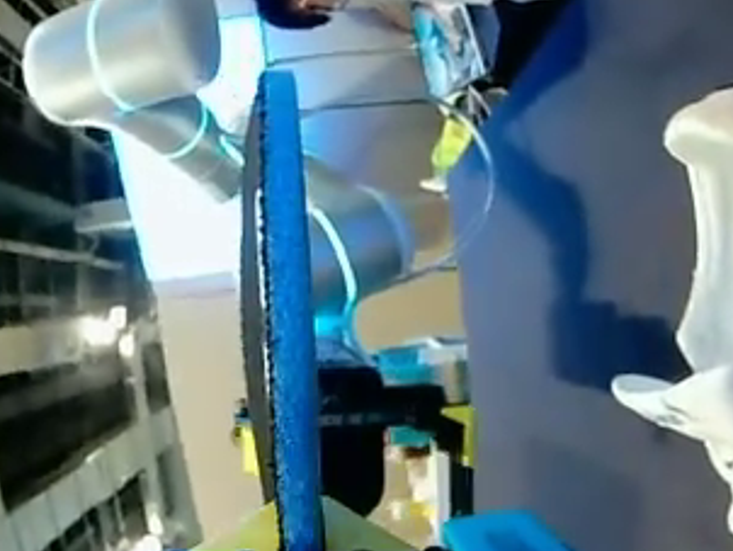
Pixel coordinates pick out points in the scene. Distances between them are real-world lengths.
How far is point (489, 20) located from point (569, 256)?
35.85 inches

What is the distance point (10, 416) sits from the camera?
3.976m

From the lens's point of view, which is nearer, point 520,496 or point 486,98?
point 520,496

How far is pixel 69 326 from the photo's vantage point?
5171 millimetres

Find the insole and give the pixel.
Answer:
[287, 343]

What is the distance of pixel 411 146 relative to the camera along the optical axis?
87.08 inches

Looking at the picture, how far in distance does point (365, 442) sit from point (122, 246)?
678.4 centimetres

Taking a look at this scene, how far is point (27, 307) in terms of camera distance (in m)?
4.520

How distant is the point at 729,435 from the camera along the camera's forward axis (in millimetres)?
170

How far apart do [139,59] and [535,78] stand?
18.56 inches

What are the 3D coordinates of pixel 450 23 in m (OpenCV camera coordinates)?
(0.273, -0.776, 1.436)

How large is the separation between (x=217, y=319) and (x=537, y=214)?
6.486 feet

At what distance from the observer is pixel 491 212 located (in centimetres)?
86.2

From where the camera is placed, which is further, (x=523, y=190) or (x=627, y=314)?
(x=523, y=190)

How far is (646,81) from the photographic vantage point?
1.241 feet

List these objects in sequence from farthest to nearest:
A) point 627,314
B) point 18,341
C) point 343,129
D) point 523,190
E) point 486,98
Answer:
point 18,341
point 343,129
point 486,98
point 523,190
point 627,314

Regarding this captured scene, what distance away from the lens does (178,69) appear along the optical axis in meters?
0.407

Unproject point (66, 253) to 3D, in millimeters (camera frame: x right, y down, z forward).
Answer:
(-3473, -294, 5263)
